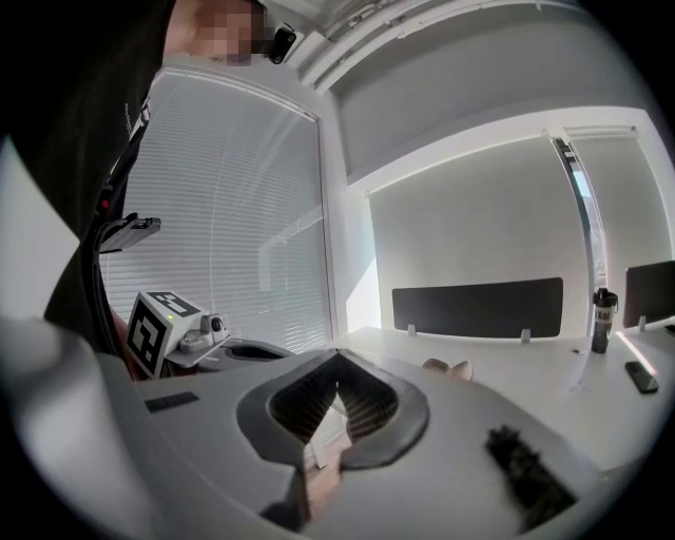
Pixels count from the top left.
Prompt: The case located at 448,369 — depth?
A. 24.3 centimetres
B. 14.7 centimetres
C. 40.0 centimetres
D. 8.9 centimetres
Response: C

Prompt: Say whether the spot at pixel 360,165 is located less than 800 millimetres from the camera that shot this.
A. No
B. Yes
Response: A

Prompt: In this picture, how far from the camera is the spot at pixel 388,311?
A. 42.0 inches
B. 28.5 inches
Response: A

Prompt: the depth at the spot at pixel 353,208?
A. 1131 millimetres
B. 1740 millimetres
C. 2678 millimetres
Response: A

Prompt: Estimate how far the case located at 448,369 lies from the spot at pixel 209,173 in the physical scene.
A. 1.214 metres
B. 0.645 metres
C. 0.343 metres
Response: A

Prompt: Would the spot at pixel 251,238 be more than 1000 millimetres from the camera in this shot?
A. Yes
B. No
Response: B

